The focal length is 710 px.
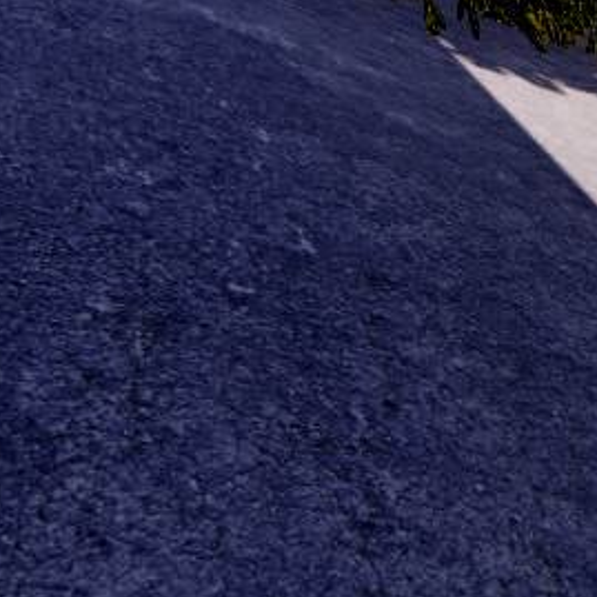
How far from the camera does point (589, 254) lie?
3.43 m

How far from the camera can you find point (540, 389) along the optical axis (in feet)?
7.56

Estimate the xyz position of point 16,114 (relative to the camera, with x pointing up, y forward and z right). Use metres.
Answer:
(0.70, 2.96, -1.01)

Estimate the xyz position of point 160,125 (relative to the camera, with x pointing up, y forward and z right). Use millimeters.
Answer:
(752, 3251, -555)

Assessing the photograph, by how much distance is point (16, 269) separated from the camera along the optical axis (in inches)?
85.3

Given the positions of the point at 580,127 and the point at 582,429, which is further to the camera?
the point at 580,127

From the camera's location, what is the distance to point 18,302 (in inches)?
80.8

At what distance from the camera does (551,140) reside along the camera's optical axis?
16.7 ft

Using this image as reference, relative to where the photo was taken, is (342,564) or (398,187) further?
(398,187)

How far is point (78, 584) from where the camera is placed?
4.70 ft

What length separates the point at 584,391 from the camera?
236cm

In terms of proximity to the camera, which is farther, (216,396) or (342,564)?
(216,396)

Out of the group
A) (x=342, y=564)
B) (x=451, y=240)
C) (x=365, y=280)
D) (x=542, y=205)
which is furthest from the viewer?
(x=542, y=205)

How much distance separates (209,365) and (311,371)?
0.93 ft

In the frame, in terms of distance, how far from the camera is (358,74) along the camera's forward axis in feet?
16.2

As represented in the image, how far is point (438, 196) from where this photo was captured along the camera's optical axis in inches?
137

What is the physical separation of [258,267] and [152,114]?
119cm

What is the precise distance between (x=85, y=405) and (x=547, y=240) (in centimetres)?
242

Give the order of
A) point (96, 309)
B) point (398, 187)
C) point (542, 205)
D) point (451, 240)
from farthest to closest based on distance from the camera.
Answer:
point (542, 205)
point (398, 187)
point (451, 240)
point (96, 309)

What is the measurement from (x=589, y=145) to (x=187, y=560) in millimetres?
4925

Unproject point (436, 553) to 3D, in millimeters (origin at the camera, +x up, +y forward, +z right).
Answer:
(-594, 1646, 327)

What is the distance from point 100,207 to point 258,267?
21.5 inches

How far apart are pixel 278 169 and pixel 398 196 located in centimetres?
57
